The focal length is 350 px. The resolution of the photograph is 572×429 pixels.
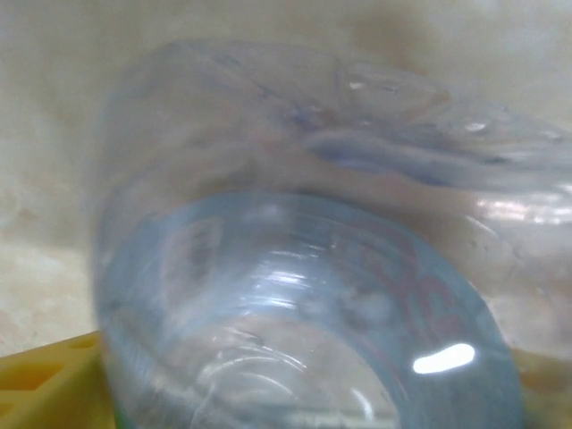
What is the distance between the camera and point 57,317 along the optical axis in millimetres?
135

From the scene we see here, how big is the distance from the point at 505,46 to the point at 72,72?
101 millimetres

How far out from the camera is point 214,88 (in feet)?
0.280

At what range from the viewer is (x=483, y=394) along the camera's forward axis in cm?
7.1

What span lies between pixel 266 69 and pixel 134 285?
0.076 m

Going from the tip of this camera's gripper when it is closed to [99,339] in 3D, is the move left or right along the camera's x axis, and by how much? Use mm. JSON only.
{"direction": "left", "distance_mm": 43}

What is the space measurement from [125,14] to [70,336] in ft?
0.400

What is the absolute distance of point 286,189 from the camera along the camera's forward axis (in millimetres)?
94

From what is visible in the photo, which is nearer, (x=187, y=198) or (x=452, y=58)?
(x=452, y=58)

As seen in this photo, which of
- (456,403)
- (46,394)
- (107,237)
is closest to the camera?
(46,394)

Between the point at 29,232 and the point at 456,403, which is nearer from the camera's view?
the point at 456,403

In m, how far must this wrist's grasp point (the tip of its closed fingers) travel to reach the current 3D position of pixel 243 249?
0.029

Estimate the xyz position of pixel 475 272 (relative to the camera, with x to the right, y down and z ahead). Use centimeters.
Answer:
(5.6, 1.6, 10.1)

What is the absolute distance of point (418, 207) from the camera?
9.3 centimetres

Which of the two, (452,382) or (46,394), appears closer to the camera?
(46,394)

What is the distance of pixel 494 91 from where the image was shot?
78 mm

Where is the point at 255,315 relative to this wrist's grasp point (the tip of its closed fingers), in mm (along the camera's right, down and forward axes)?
(-9, -2, 22)

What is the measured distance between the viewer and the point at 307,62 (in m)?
0.080

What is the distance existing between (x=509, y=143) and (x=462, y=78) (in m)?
0.020

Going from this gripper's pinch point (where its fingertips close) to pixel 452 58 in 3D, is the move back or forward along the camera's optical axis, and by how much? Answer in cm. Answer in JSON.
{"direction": "back", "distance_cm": 1.8}

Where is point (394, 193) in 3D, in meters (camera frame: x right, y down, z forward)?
(0.030, -0.006, 0.092)

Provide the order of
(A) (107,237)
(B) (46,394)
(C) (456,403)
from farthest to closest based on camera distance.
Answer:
(A) (107,237) → (C) (456,403) → (B) (46,394)

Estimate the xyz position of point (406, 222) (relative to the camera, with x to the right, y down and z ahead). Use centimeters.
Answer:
(3.4, 0.1, 9.6)

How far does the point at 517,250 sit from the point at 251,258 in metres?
0.075

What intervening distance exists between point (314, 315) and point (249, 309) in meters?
0.021

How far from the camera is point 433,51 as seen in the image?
0.076 m

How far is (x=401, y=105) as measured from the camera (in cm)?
8.2
